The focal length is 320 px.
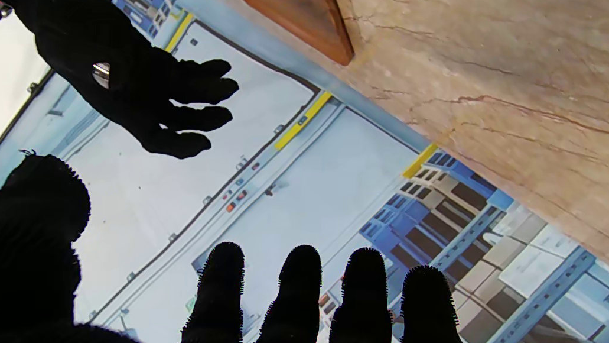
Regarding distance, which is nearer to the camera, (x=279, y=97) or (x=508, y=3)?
(x=508, y=3)

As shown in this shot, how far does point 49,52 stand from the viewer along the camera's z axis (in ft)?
0.741

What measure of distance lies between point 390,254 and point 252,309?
0.219m

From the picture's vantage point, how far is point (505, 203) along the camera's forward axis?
443mm

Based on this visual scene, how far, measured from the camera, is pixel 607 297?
1.213 ft

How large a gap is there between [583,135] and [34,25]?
1.353ft

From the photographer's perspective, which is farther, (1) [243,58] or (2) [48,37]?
(1) [243,58]

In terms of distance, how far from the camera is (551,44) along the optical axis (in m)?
0.218

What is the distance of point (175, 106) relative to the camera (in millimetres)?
294

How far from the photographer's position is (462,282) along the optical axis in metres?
0.412

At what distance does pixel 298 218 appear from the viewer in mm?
521

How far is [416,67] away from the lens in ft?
1.194

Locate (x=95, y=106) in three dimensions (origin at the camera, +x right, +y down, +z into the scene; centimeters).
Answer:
(-17.1, -5.4, 25.3)

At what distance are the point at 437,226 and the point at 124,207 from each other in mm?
600

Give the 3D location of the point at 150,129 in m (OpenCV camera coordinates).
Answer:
(-0.128, -0.035, 0.260)

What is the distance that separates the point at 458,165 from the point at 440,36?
24.0 cm

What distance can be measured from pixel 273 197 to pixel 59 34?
37.9cm

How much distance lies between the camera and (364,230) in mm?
476

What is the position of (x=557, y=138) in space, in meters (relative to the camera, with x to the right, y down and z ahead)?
(0.202, -0.026, 0.281)

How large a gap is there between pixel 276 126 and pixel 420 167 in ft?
0.881

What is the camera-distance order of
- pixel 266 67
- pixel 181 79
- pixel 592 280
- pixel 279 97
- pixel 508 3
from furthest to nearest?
pixel 266 67
pixel 279 97
pixel 592 280
pixel 181 79
pixel 508 3

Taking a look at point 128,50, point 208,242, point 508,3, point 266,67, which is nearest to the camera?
point 508,3

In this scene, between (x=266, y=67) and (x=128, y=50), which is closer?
(x=128, y=50)
